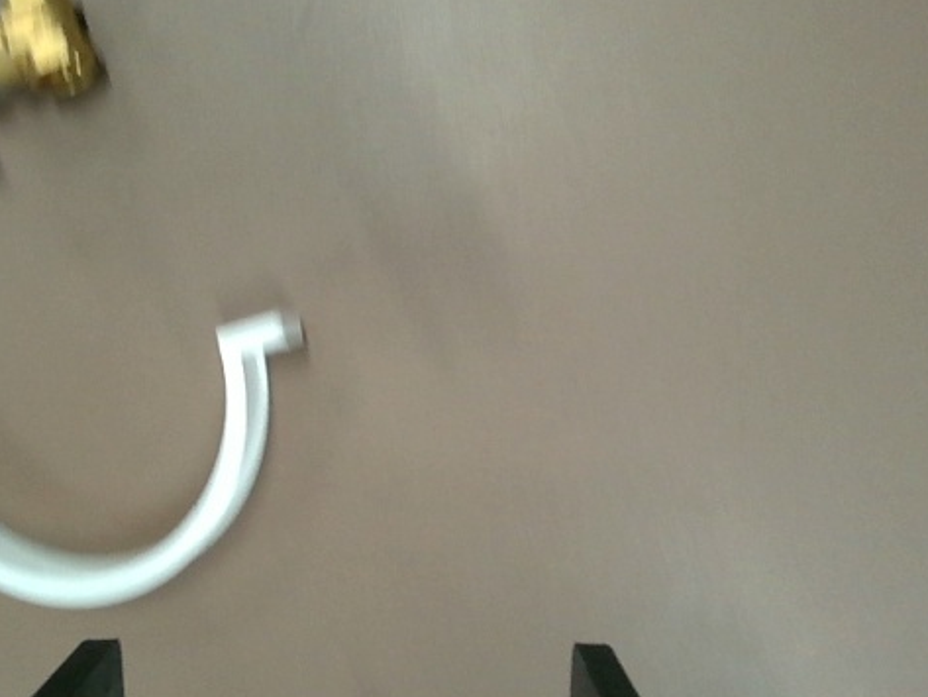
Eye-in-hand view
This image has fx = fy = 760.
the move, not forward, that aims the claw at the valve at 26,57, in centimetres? Left by 13.0 cm, up by 17.9 cm
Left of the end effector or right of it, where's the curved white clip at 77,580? Left
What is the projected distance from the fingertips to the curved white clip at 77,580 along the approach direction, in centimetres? 14.0 cm
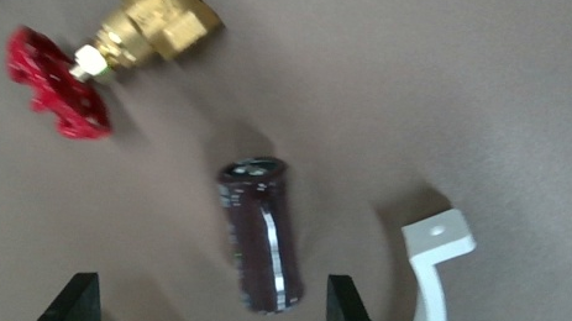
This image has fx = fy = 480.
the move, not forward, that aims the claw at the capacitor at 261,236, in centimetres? Right by 1.8 cm, up by 1.5 cm
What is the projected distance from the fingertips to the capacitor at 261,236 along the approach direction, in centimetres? 3.3 cm
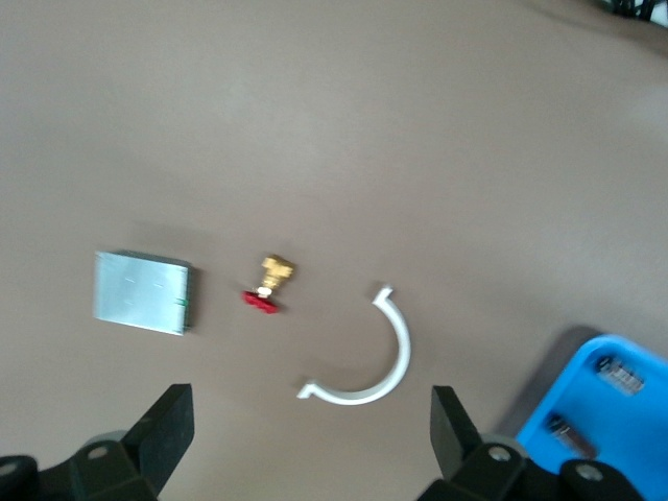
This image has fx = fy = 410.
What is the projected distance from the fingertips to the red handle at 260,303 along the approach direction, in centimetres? 36.5 cm
